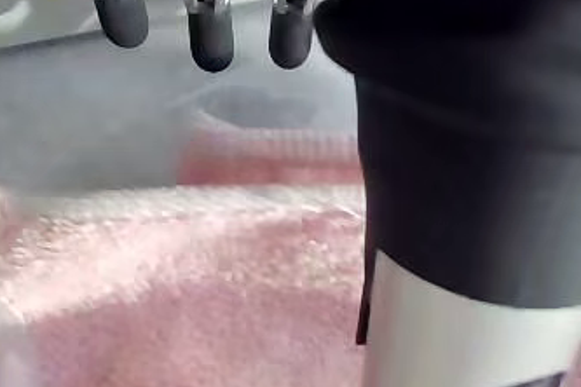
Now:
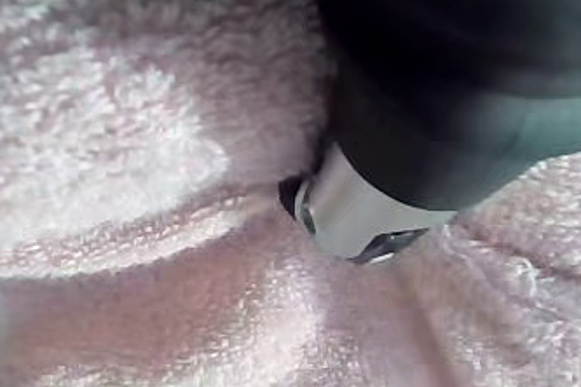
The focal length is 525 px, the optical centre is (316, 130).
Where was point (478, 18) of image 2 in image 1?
on the gripper
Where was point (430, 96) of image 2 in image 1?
moved
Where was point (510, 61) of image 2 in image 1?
on the gripper
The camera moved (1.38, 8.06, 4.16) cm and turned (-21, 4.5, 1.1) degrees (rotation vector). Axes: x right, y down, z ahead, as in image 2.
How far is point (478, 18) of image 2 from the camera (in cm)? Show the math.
Match in image 1: it moves with the camera, so can't triangulate
Depth by eye ~ 6.0 cm
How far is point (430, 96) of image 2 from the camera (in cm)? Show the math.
Match in image 1: it moved, so can't triangulate
Depth by eye ~ 7.0 cm
